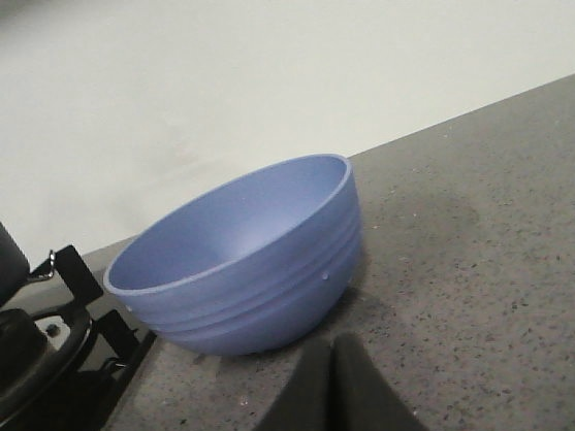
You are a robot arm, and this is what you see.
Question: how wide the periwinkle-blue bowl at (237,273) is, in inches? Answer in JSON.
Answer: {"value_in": 4.7}

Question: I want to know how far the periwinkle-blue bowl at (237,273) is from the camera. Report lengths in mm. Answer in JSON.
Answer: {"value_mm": 219}

